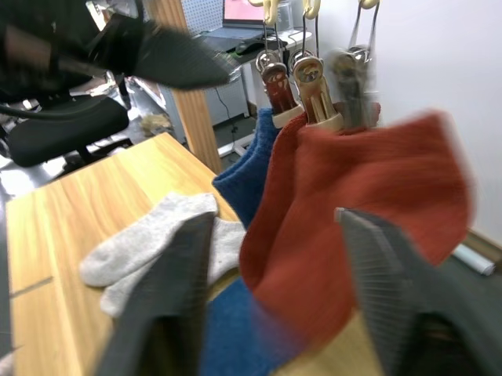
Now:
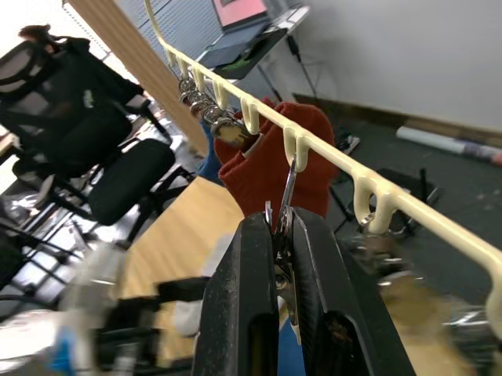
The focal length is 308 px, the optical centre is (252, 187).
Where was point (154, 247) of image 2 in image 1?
[84, 188]
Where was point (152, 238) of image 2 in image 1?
[84, 179]
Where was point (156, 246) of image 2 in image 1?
[86, 188]
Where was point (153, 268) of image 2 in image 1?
[75, 208]
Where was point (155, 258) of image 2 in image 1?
[81, 199]
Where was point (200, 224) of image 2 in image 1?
[146, 180]
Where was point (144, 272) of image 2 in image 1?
[62, 211]
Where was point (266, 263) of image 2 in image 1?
on the gripper
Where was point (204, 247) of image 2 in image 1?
[144, 202]
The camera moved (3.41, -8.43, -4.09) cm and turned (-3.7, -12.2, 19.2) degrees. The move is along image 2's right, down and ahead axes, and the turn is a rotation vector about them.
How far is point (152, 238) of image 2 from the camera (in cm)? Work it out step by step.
In image 1: (84, 179)
Lens distortion: small
Without the rotation = (84, 179) rotated by (3.7, 12.2, -19.2) degrees = (163, 202)
Shift in y = 202 - 238 = -36 px
Pixels from centre = 202 - 187 = 15 px
Depth = (focal length * move down - pixels from centre * move ahead) / shift = (308 * (-8.43) - 15 * (-4.09)) / (-36) = (-2596.44 - (-61.35)) / (-36) = -2535.09 / (-36) = 70.4 cm
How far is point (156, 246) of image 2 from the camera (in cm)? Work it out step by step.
In image 1: (86, 188)
Lens distortion: small
Without the rotation = (86, 188) rotated by (3.7, 12.2, -19.2) degrees = (168, 209)
Shift in y = 209 - 246 = -37 px
Pixels from centre = 209 - 187 = 22 px
Depth = (focal length * move down - pixels from centre * move ahead) / shift = (308 * (-8.43) - 22 * (-4.09)) / (-37) = (-2596.44 - (-89.98)) / (-37) = -2506.46 / (-37) = 67.7 cm
